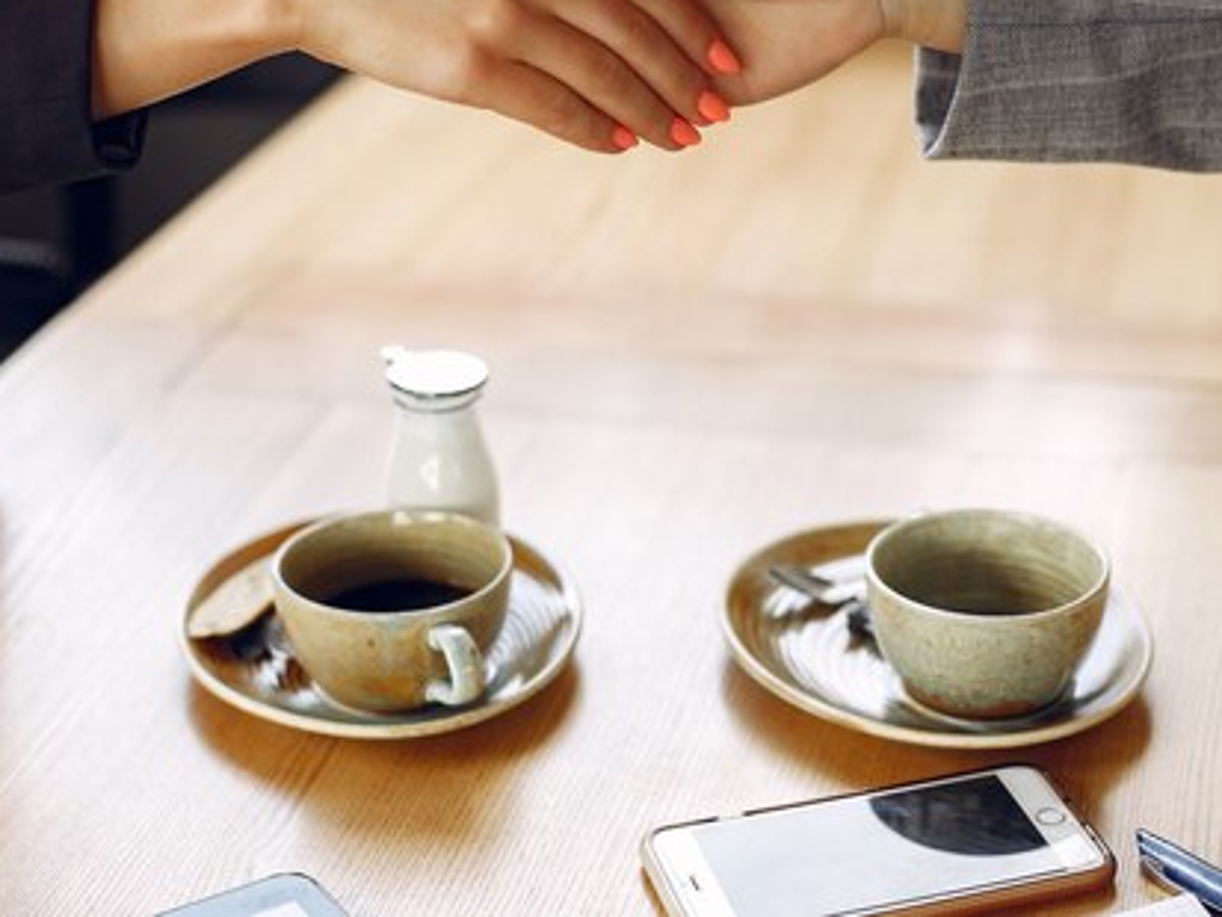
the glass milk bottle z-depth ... 4.7 feet
